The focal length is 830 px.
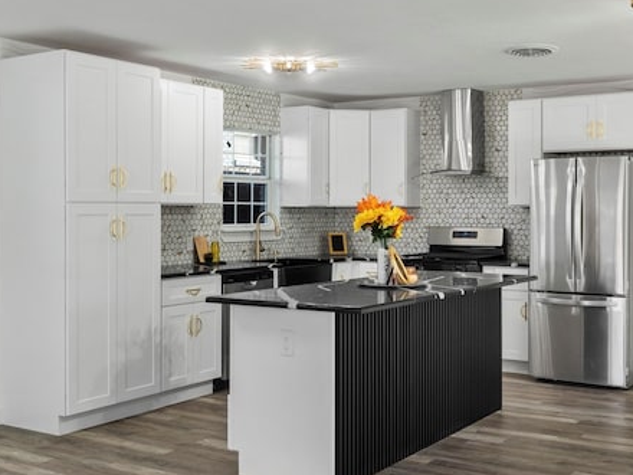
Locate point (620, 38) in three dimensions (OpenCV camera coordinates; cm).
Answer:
(192, -126, 511)

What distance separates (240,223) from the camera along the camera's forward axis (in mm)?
7370

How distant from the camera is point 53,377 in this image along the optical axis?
5.08 m

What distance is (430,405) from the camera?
15.5ft

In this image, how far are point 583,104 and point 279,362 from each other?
386 centimetres

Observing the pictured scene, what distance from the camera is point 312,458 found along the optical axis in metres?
4.00

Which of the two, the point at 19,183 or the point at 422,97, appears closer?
the point at 19,183

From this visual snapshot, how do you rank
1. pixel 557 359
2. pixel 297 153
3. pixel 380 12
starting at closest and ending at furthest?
1. pixel 380 12
2. pixel 557 359
3. pixel 297 153

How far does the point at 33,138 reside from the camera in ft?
16.8

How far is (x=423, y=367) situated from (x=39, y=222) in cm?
247

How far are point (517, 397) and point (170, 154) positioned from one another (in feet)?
10.1

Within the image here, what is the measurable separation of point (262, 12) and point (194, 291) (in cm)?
220

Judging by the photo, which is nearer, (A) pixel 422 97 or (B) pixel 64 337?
(B) pixel 64 337

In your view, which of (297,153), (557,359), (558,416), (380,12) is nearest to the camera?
(380,12)

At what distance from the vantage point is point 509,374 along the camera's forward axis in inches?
270

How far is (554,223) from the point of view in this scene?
21.0ft

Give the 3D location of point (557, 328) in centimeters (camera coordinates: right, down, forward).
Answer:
(189, 72, 641)

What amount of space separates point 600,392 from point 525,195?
5.81 ft

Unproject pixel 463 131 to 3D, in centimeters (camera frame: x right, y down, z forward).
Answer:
(130, -93, 719)

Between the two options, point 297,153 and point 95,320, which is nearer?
point 95,320

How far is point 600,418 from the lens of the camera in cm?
532

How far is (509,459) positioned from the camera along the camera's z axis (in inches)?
174

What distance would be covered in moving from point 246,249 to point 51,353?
2518 millimetres
